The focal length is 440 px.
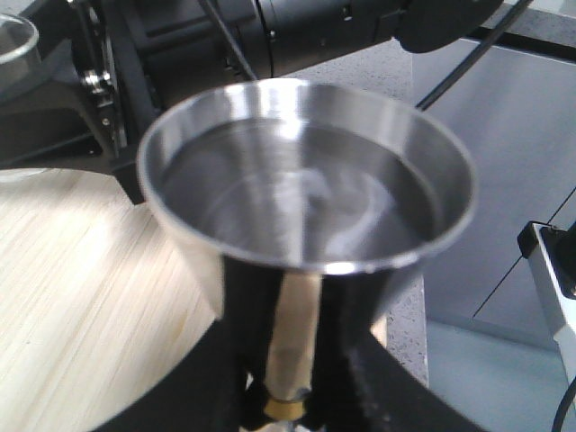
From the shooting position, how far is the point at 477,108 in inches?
29.45

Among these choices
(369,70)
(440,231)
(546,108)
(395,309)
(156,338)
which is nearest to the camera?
(440,231)

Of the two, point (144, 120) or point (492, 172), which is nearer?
point (144, 120)

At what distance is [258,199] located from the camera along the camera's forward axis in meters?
0.092

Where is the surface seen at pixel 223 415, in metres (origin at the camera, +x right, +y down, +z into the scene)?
(-0.009, 0.031, 0.064)

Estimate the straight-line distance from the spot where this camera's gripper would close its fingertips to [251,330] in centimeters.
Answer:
5.3

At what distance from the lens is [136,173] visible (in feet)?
0.490

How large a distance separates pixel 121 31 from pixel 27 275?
10.5 centimetres

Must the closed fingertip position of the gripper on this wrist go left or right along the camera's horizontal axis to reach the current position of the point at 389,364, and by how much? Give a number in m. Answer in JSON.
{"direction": "right", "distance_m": 0.019}

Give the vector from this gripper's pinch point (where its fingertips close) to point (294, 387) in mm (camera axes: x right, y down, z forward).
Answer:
(2, 2, -34)

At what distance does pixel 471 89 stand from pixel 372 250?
0.725 metres

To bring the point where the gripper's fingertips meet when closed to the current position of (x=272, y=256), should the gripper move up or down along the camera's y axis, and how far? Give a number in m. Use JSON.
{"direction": "up", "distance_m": 0.020}

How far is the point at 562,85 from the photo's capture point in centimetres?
69.2

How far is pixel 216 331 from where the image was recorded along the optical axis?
9.0cm

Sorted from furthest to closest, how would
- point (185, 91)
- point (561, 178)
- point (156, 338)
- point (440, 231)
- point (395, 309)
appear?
point (561, 178) > point (395, 309) > point (185, 91) > point (156, 338) > point (440, 231)

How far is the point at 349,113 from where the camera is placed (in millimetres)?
85

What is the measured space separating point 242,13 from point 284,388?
0.497ft

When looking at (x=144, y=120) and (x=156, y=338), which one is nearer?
(x=144, y=120)

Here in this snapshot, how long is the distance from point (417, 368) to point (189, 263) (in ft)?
0.567

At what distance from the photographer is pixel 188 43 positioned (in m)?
0.182

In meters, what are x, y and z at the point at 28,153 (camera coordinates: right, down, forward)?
(-0.109, -0.019, 0.188)

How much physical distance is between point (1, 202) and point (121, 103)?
3.55 inches

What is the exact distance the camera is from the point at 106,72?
0.564 ft

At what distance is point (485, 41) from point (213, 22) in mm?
144

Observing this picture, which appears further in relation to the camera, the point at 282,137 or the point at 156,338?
the point at 156,338

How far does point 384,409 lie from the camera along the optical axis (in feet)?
0.221

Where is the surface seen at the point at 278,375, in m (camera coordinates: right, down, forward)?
(-0.002, 0.031, 0.077)
